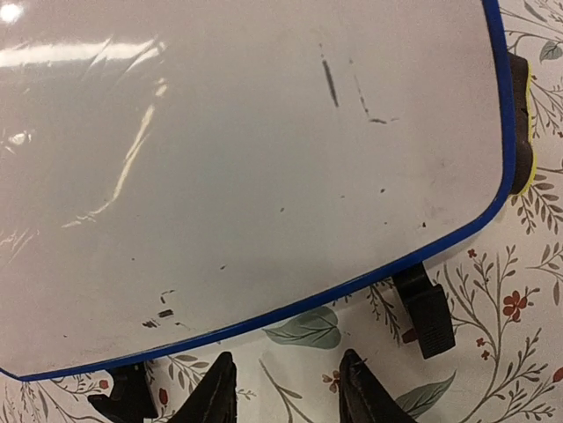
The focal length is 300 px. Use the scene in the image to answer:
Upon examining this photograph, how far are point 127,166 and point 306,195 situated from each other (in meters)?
0.044

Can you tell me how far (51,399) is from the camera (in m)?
0.149

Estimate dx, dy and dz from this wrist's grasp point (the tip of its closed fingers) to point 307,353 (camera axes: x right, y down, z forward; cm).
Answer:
(0.9, 1.0, 2.8)

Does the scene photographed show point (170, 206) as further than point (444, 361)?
No

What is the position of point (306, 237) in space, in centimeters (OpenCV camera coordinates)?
(0.6, 0.7, 8.1)

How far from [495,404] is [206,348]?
0.458ft

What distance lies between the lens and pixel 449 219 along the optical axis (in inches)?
3.31

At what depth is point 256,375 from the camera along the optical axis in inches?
4.86

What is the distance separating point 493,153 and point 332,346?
9.7 cm

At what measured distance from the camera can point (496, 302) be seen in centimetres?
10.4

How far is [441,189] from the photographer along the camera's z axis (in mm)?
77

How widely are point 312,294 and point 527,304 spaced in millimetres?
101

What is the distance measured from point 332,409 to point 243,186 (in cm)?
10.6

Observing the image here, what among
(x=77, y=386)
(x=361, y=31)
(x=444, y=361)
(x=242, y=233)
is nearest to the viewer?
(x=361, y=31)

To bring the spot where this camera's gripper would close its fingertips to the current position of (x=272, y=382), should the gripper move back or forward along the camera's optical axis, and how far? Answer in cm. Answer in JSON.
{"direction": "forward", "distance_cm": 2.7}

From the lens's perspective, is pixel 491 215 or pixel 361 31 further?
pixel 491 215

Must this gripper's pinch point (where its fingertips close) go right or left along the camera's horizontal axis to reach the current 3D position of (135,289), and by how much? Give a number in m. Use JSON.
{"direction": "left", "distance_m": 0.046}

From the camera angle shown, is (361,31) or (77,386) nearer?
(361,31)

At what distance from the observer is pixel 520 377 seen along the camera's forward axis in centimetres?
9.0

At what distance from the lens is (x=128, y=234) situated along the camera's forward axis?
7.1 cm

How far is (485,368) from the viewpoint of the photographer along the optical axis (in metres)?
0.097

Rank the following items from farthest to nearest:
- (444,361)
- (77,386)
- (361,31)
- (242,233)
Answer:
(77,386), (444,361), (242,233), (361,31)

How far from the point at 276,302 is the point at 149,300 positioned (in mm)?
41

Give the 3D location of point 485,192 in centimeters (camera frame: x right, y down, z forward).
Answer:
(6.4, -0.6, 8.0)

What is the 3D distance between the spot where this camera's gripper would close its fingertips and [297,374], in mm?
33

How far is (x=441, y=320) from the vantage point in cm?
8.9

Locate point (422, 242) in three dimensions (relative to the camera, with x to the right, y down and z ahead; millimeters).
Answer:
(44, 10, 88)
